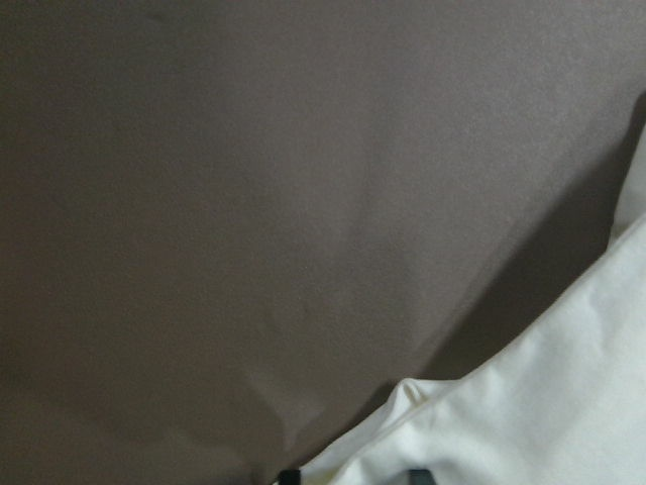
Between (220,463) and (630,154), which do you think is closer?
(220,463)

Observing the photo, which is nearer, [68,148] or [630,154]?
[68,148]

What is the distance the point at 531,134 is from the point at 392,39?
0.062m

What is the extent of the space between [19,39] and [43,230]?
0.061 m

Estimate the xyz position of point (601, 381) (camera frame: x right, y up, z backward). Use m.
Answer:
(0.101, -0.049, -0.170)

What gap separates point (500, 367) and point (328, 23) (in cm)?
13.5

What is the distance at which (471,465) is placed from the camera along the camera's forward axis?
0.542ft

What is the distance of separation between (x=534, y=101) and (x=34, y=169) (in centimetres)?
17.5

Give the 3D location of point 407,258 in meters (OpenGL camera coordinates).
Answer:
(0.030, -0.005, -0.168)

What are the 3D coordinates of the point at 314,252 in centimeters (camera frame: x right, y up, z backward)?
(-0.3, -0.2, -16.3)

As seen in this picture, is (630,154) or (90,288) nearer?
(90,288)

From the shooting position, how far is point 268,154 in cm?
16.0

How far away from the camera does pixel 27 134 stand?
0.488ft

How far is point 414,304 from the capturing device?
16.9cm

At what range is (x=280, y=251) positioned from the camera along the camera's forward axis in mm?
161

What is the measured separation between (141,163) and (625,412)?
0.194 metres

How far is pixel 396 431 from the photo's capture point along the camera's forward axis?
6.29 inches

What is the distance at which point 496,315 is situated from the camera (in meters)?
0.174

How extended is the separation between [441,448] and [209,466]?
80 mm

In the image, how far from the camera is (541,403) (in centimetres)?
16.8

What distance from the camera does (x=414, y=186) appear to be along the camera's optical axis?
0.168 metres
